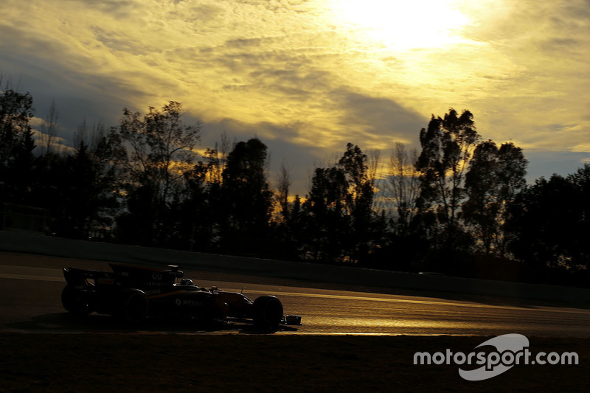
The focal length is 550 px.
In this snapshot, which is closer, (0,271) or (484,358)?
(484,358)

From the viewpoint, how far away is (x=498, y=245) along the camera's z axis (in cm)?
5444

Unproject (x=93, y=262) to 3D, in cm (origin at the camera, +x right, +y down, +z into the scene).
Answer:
(-725, 239, 1984)

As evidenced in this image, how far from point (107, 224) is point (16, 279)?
133 ft

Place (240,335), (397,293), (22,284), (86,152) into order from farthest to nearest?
(86,152) → (397,293) → (22,284) → (240,335)

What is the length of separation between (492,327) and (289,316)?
6.84 meters

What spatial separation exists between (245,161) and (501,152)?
1038 inches

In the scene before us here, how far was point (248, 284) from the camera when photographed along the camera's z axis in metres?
17.8

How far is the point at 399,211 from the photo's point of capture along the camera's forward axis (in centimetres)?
5472

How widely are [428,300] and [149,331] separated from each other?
12989 millimetres

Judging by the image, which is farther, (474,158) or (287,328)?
(474,158)

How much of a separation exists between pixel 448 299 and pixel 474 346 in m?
11.0

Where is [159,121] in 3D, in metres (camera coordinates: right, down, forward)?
(-11.10, -6.17, 45.31)

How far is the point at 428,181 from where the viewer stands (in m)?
54.8

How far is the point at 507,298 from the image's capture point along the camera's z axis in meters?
25.4

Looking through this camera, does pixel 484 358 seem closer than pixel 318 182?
Yes

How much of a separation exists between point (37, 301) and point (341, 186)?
46.4 meters

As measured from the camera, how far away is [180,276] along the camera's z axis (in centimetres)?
970

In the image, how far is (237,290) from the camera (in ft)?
49.9

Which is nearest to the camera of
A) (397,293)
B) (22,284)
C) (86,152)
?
(22,284)

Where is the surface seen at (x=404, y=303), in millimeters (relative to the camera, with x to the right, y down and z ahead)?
(3471, 3389, 17500)

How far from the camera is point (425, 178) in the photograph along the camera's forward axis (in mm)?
54969

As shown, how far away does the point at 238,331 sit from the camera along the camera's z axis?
32.5 ft
